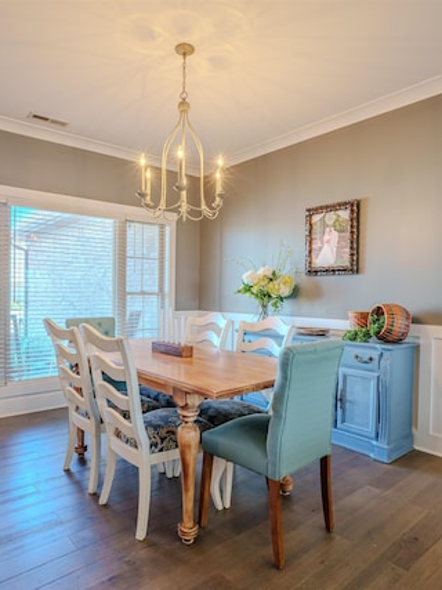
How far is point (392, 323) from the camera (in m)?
2.947
